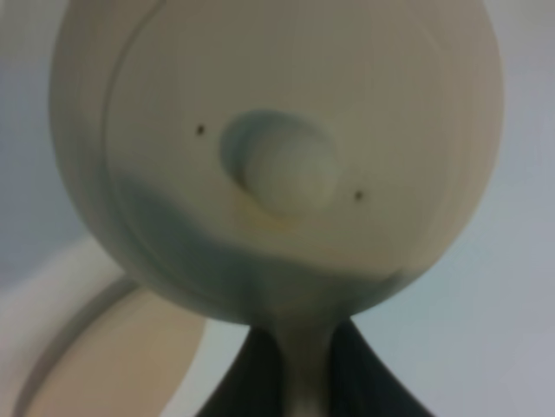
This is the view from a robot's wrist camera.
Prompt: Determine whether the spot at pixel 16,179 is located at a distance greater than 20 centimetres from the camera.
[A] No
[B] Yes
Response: [A] No

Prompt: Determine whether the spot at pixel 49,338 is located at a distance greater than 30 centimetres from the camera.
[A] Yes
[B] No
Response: [B] No

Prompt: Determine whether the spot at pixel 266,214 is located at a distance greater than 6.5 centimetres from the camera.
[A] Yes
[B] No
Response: [A] Yes

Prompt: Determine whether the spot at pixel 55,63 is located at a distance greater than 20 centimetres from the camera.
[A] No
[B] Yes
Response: [A] No

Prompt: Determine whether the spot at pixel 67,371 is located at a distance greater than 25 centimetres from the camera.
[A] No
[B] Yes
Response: [A] No

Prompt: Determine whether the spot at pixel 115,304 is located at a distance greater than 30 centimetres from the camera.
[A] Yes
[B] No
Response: [B] No

